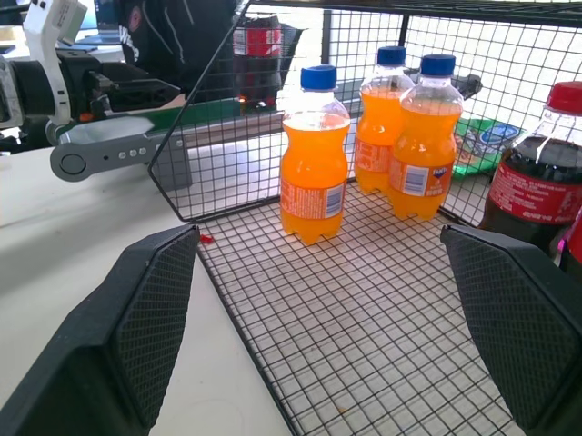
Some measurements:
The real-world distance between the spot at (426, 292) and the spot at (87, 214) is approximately 36 cm.
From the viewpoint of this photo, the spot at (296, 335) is 27 cm away.
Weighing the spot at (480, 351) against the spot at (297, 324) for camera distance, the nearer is the spot at (480, 351).
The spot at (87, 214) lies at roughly 41 cm from the camera.
